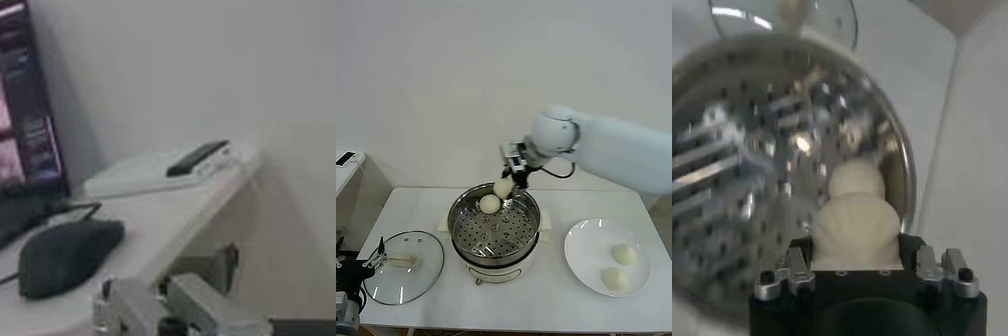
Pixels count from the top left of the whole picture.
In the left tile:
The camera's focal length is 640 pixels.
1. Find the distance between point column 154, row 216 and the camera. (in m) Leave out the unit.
0.638
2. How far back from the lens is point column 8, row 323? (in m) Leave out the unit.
0.524
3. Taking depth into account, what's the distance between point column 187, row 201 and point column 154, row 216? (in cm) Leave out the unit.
3.5
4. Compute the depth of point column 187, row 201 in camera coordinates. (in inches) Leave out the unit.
25.5
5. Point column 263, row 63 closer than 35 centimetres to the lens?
No.
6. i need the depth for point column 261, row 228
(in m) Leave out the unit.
0.775
